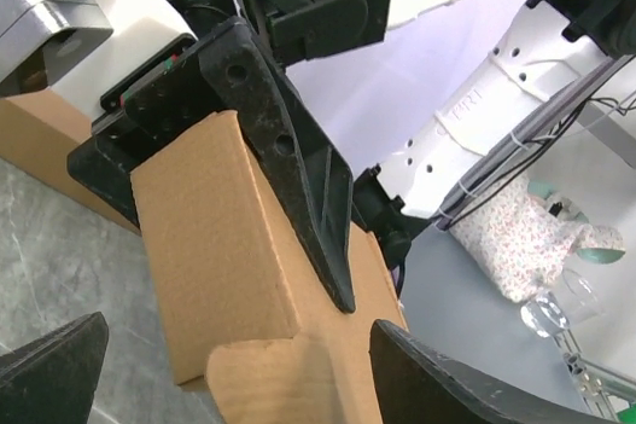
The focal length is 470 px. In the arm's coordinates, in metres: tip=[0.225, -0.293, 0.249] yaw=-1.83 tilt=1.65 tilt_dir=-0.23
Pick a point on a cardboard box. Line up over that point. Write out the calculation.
Cardboard box: at (31, 131)
Spot straight below the gripper: (235, 329)
Offset right in the image ≈ -0.139 m
Offset up in the image ≈ 0.303 m
Image right, in the arm's axes = (cos(yaw), sin(yaw)) = (cos(-1.83), sin(-1.83)) = (-0.256, -0.967)
Image up, in the arm's axes = (-sin(yaw), cos(yaw)) = (0.967, -0.256)
Move = offset right × image right + offset up × image up = -0.139 × (-0.256, -0.967) + 0.303 × (0.967, -0.256) = (0.329, 0.057) m
New position = tip + move = (0.225, -0.293) + (0.329, 0.057) = (0.554, -0.236) m
Distance to move = √(0.329² + 0.057²) = 0.334 m
Lined up before the move (within 0.02 m)? 0.334 ≥ 0.02, so no
